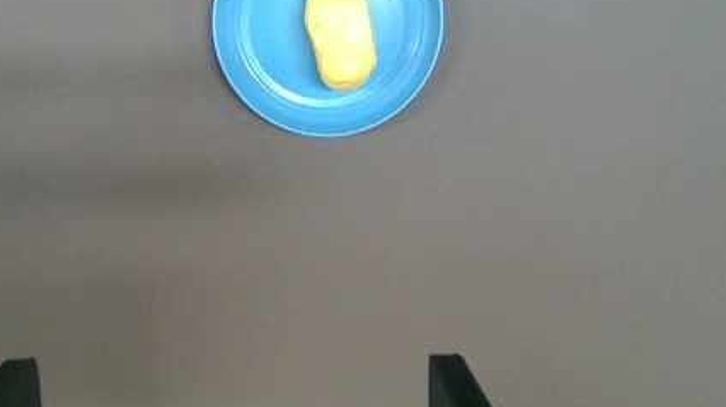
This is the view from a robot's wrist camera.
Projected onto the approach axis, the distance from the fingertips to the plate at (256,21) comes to 43 centimeters.
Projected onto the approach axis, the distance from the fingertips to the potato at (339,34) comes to 39 centimeters.
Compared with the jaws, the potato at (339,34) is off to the right.
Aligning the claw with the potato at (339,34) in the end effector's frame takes 6 centimeters to the right and 9 centimeters up.
